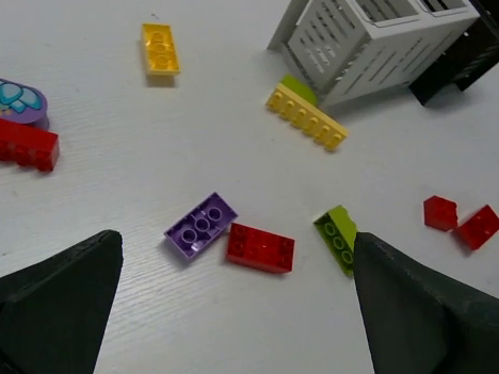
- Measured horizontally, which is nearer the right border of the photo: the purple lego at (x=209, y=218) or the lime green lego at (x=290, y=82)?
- the lime green lego
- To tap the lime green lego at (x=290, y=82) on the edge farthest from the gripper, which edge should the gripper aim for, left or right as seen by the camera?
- right
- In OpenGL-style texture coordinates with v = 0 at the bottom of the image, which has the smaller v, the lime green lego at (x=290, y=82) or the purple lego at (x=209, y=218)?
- the purple lego
